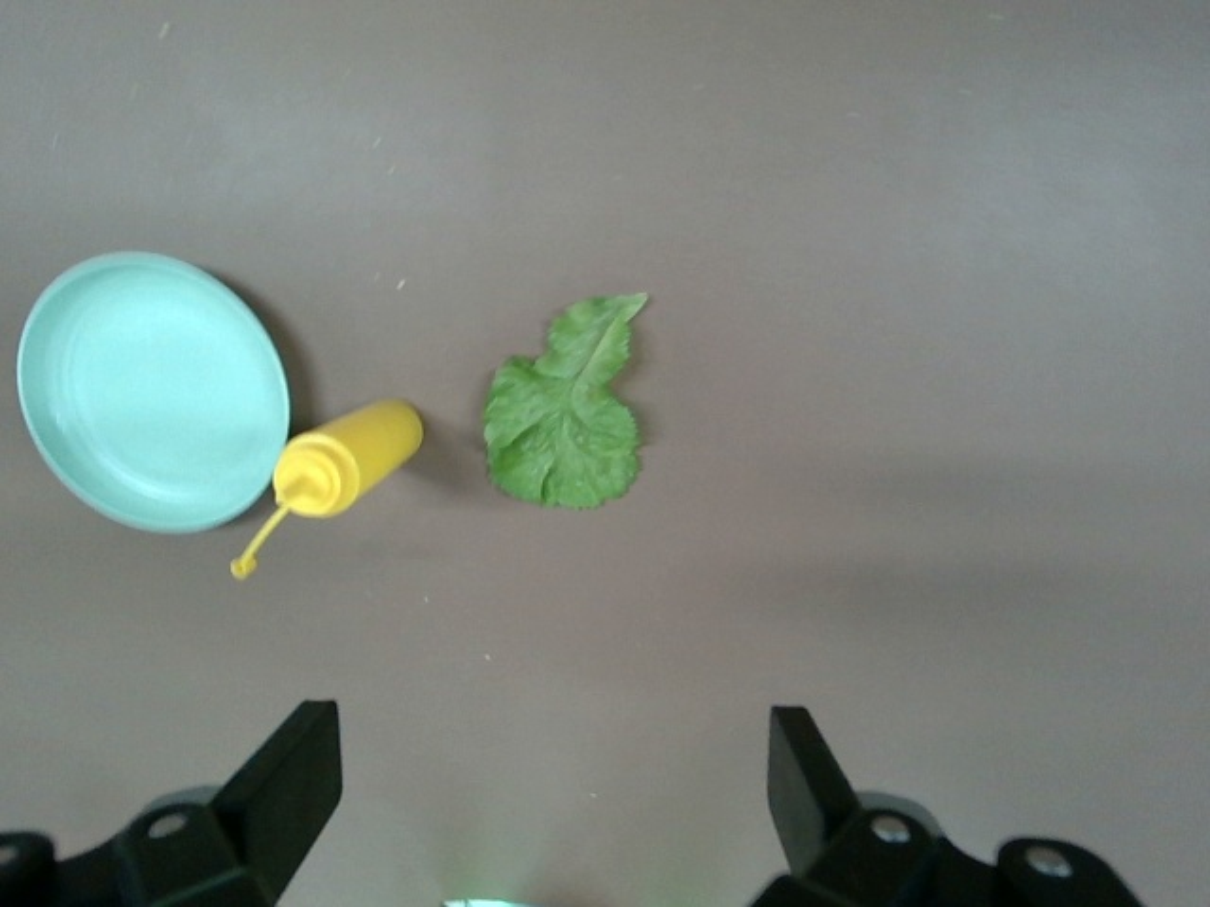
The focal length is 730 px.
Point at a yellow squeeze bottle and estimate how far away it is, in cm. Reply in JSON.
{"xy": [343, 458], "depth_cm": 40.7}
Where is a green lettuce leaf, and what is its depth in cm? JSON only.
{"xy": [560, 435], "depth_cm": 52.8}
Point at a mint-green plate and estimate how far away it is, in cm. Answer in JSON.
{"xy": [148, 373], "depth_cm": 53.7}
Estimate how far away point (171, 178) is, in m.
0.508
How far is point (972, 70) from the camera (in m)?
0.468
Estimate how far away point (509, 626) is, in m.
0.578
